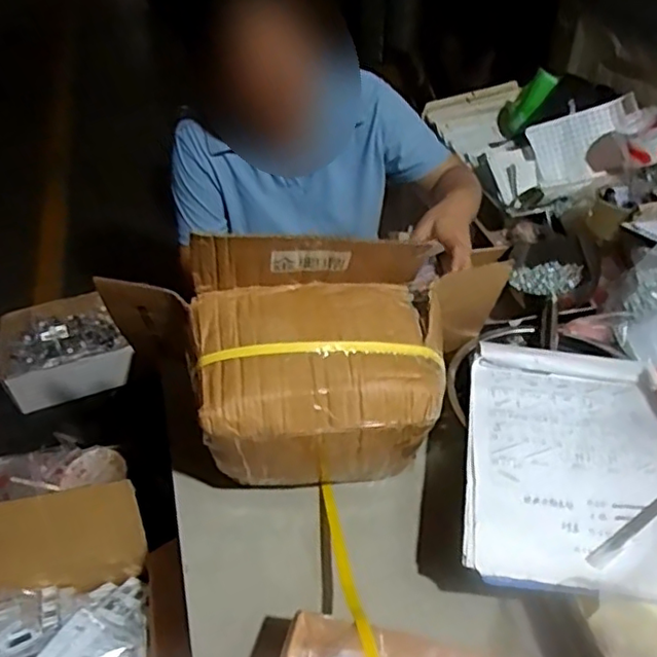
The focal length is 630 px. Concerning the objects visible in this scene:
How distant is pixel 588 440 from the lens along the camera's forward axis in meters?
0.677

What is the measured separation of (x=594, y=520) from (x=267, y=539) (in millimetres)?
332

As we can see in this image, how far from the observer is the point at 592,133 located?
1.225 m

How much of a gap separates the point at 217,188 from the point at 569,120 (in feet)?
2.223

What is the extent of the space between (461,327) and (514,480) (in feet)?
0.747

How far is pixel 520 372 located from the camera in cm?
74.4

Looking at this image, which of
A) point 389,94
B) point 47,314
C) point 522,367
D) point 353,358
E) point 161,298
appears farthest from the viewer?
point 47,314

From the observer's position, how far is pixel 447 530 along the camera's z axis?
0.673 meters

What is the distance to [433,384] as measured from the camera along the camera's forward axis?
2.033 ft

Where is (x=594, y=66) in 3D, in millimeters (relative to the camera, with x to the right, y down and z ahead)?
(544, -531, 1342)

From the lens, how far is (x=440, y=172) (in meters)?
1.108

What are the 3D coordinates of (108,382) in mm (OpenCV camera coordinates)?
(-406, 103, 1144)

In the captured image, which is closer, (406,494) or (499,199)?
(406,494)

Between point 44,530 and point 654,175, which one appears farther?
point 654,175

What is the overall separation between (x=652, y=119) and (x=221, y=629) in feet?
3.537

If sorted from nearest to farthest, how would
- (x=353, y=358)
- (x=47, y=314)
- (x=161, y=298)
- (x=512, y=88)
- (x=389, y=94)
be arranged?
(x=353, y=358), (x=161, y=298), (x=389, y=94), (x=47, y=314), (x=512, y=88)

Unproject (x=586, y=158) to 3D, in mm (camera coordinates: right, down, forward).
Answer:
(489, -318, 1230)

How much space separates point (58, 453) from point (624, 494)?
879 mm

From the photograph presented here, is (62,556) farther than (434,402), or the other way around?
(62,556)

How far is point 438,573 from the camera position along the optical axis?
2.085 feet

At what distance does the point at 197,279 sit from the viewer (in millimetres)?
633

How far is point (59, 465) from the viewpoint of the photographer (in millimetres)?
1029

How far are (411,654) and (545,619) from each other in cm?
14.2
